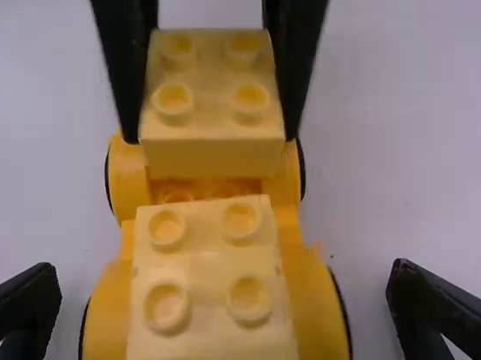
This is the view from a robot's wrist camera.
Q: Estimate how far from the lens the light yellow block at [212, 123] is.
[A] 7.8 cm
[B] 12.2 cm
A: A
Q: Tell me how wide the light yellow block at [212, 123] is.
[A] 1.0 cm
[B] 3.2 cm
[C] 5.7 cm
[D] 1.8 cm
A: B
